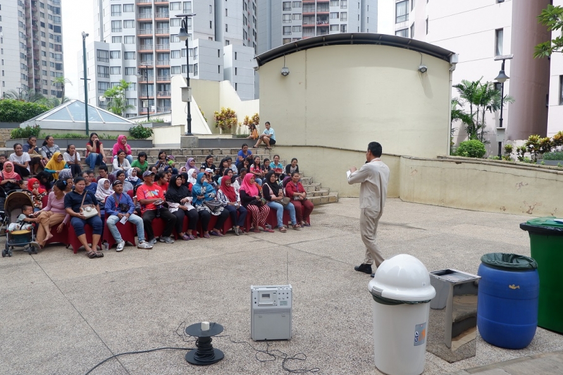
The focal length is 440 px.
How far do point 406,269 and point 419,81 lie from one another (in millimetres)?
15517

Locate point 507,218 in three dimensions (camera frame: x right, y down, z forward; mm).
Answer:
(6629, 909, 12818)

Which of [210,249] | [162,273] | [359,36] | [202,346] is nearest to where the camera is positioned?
[202,346]

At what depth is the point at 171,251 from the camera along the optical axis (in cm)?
869

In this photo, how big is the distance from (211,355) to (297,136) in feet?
48.1

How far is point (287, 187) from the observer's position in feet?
37.9

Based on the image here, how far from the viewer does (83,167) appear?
13.2m

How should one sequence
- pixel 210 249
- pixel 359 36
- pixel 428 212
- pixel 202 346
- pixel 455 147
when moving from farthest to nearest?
1. pixel 455 147
2. pixel 359 36
3. pixel 428 212
4. pixel 210 249
5. pixel 202 346

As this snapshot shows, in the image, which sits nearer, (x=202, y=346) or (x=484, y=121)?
(x=202, y=346)

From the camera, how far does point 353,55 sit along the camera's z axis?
17343 mm

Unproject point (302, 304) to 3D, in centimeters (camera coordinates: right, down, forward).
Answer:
(27, 151, 565)

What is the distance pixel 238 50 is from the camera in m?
62.7

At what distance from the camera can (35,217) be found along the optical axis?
344 inches

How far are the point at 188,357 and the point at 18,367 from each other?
152 cm

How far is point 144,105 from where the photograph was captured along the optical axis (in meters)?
76.0

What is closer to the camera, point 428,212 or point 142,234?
point 142,234

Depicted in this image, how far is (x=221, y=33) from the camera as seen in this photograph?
71.2m

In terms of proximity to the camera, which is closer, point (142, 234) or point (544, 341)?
point (544, 341)

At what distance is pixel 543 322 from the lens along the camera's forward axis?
499 centimetres

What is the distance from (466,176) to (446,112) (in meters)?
4.93

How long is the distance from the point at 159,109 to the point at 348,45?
205ft

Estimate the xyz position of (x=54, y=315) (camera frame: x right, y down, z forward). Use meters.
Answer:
(-2.74, 1.54, 5.28)

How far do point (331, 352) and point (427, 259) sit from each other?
14.0 ft
